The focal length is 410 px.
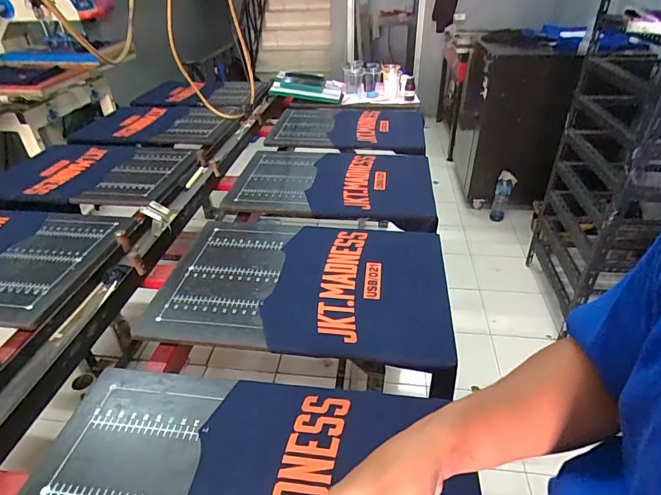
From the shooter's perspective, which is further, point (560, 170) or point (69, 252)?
point (560, 170)

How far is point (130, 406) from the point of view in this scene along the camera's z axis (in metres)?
0.651

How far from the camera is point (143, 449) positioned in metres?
0.590

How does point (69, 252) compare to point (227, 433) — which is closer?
point (227, 433)

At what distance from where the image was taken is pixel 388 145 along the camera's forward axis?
5.326 feet

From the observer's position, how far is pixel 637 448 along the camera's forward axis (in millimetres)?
264

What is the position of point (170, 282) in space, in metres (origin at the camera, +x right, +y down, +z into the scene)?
(-0.350, 0.078, 0.903)

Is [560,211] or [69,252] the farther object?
[560,211]

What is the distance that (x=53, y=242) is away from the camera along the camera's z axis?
1.050 m

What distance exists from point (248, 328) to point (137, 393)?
21.2 centimetres

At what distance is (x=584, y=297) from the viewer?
1.707 m

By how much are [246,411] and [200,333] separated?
0.211 m

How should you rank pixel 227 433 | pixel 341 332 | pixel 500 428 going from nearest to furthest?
pixel 500 428 → pixel 227 433 → pixel 341 332

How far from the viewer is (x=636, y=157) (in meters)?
1.336

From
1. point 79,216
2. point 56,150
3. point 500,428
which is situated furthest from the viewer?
point 56,150

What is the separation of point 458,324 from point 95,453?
5.619ft

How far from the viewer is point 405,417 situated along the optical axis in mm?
617

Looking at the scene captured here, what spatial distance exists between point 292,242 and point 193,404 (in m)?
0.476

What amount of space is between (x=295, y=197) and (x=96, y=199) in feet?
2.002

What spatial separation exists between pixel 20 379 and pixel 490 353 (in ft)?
5.929

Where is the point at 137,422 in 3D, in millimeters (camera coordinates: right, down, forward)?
(-293, 266, 623)

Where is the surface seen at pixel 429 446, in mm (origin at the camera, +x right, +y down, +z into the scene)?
(75, 152, 314)

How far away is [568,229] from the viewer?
2332mm
